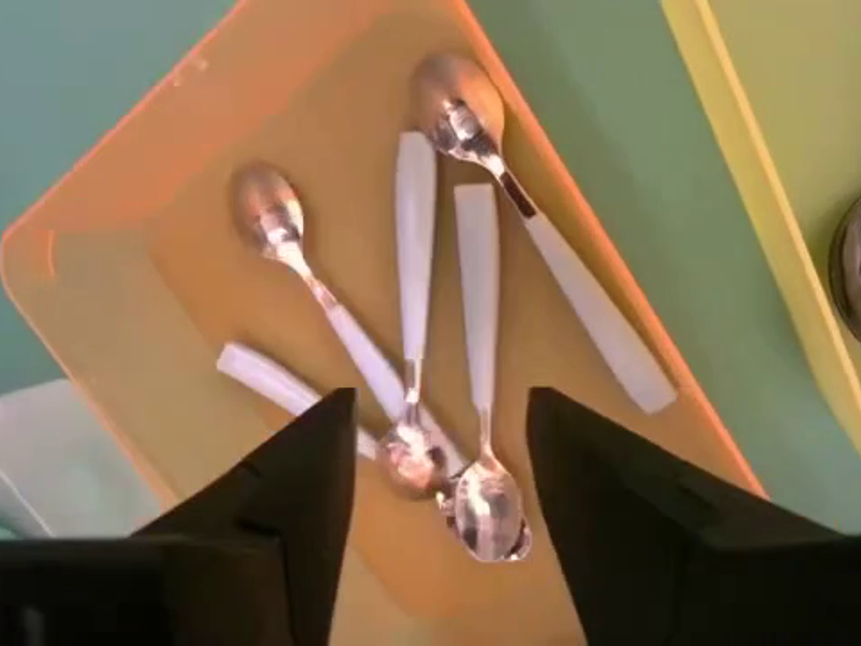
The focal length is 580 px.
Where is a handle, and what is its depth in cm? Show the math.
Position in the image: (417, 153)
Opposite edges: (415, 133), (415, 359)
Apparent size = 359 - 133 = 226 px
Actual size ≈ 8.8 cm
Distance = focal length · actual size / apparent size = 580 · 8.8 / 226 = 22.6 cm
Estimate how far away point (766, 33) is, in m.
0.18
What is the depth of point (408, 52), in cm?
21.3
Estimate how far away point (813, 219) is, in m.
0.19
